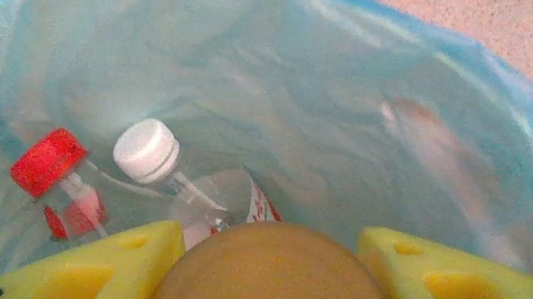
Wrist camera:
Query: Is there more horizontal room between the white cap seen at 147,151 and the right edge of the photo than between it and the left edge?
Result: Yes.
Query: To slide the white cap seen at 147,151 away from the loose-looking red cap seen at 46,162, which way should I push it, left or right, from the camera's view?
Result: Right.
Query: The loose-looking red cap seen at 46,162 should sit in the middle of the final image. Trimming is not allowed, only adding canvas: which side, left or right?
Result: Left.
